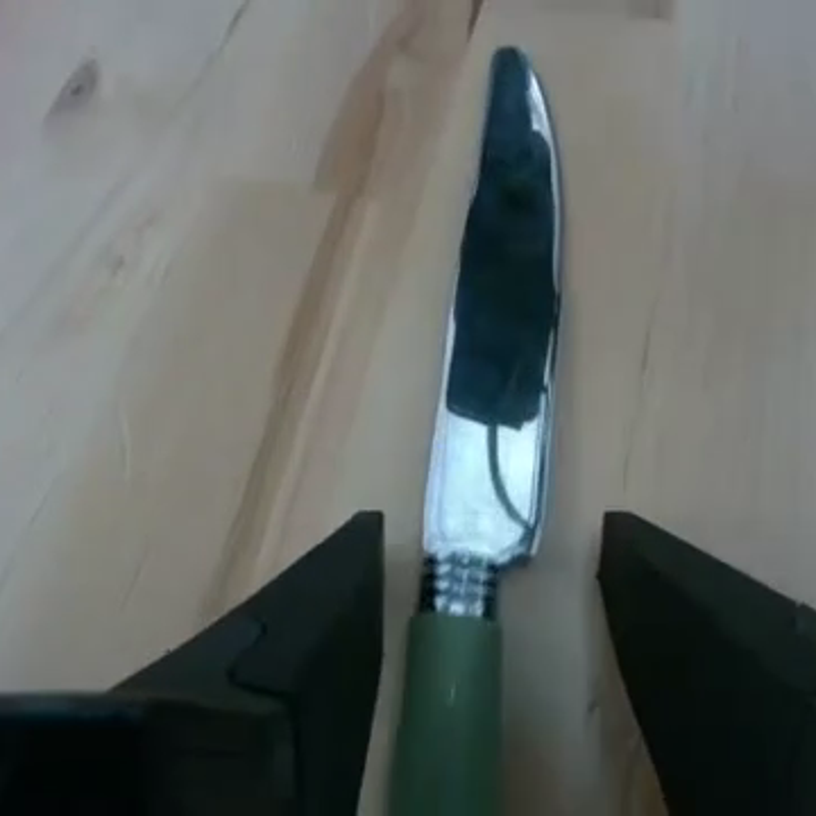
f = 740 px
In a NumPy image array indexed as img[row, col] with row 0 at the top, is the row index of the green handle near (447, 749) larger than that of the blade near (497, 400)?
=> Yes.
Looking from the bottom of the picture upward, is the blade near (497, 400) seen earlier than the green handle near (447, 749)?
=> No.
